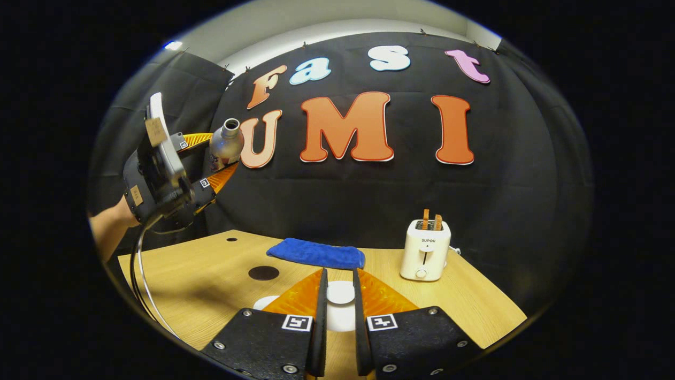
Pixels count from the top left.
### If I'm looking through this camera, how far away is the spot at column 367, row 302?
roughly 9.0 cm

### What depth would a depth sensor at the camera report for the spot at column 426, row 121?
roughly 58.1 cm

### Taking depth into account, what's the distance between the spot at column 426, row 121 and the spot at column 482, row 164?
roughly 31.3 cm

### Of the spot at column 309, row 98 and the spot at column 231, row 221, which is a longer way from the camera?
the spot at column 231, row 221

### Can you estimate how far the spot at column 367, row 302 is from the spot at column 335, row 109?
roughly 80.2 cm

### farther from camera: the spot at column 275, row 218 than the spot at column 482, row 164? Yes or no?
yes

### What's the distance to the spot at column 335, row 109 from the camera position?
roughly 71.2 cm

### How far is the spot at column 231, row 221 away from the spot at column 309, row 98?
roughly 98.9 cm

